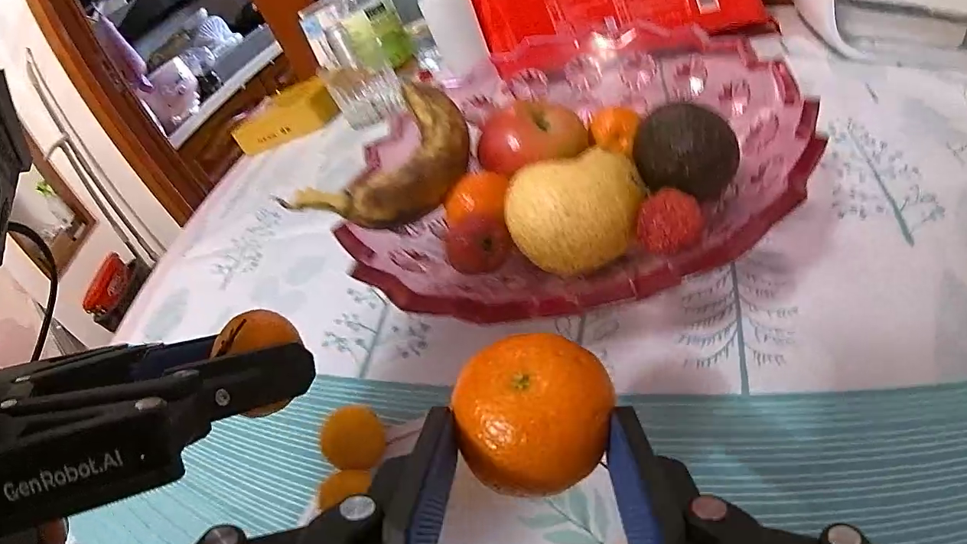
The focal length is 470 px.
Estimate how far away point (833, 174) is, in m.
0.250
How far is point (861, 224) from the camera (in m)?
0.220
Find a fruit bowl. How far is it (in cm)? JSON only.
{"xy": [642, 68], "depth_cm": 30.9}
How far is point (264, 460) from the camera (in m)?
0.243
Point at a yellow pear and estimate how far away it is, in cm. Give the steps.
Location: (569, 213)
Edge pixels: (509, 231), (645, 195)
Apparent span = sqrt((645 - 509)^2 + (231 - 195)^2) = 141 px
Actual span ≈ 6.9 cm
Depth = focal length * actual span / apparent span = 470 * 6.9 / 141 = 23.0 cm
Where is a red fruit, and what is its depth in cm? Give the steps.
Location: (672, 220)
Edge pixels: (637, 221), (703, 221)
Apparent span = 703 - 637 = 66 px
Actual span ≈ 3.1 cm
Depth = focal length * actual span / apparent span = 470 * 3.1 / 66 = 22.1 cm
